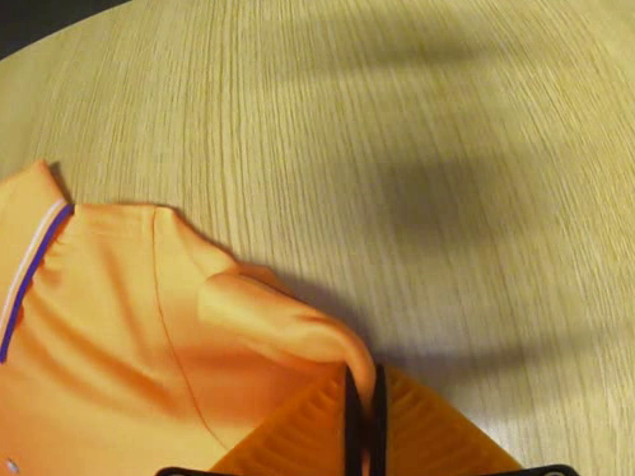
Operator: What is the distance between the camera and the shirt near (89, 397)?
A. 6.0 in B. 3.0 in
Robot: A.
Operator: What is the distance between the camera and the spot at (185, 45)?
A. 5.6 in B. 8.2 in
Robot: B.
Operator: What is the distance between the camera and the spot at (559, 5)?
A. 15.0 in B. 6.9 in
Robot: B.
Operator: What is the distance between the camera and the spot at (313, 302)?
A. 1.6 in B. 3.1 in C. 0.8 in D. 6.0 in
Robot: D.
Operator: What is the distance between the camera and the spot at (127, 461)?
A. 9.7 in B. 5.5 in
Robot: B.
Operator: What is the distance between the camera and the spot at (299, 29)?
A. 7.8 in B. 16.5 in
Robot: A.
